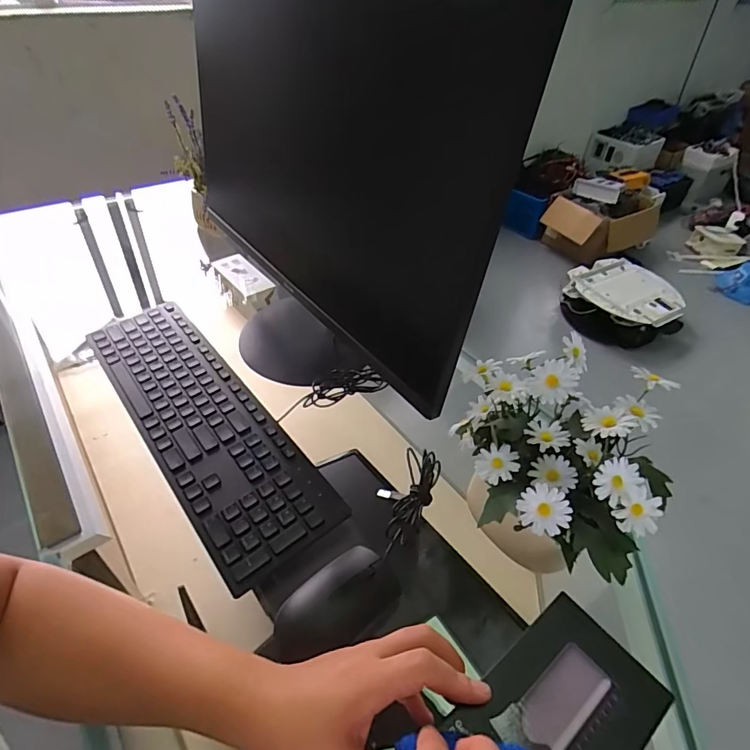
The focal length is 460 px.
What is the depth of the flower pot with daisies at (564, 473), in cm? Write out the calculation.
Edge pixels: (466, 378), (671, 480)
Actual size ≈ 19.3 cm
Size in pixels = √((671 − 466)² + (480 − 378)²) = 229 px
Distance from the camera = focal length × actual size / size in pixels = 460 × 19.3 / 229 = 38.8 cm
